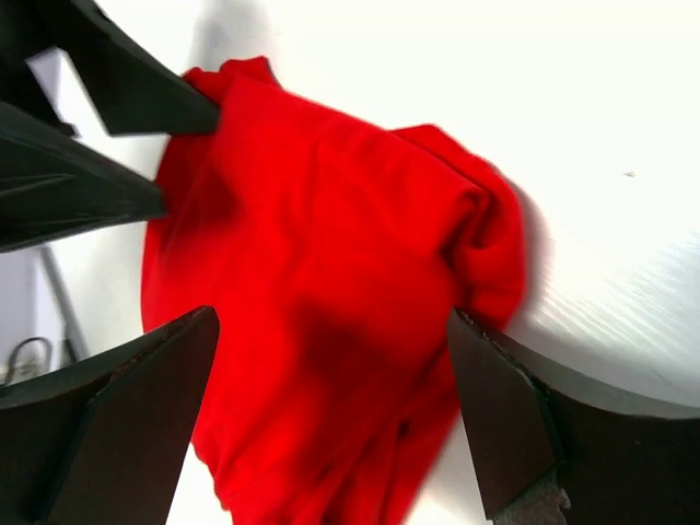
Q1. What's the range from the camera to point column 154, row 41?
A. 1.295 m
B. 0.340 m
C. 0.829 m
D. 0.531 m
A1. B

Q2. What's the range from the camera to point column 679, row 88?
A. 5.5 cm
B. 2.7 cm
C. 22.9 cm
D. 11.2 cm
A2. D

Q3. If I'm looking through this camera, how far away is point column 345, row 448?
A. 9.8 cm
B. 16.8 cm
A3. B

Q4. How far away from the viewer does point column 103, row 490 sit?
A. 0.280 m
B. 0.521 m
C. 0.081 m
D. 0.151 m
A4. C

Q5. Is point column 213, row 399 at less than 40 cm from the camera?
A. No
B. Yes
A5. B

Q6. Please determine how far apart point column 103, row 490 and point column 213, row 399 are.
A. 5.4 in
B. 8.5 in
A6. A

